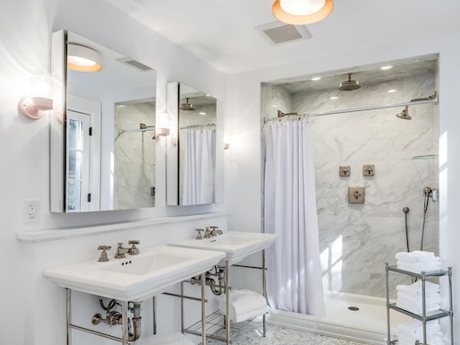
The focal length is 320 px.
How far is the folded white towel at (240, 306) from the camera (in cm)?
257.0
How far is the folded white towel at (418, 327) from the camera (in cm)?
233.6
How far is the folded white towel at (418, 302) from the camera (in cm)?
235.0
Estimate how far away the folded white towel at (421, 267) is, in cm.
231.6
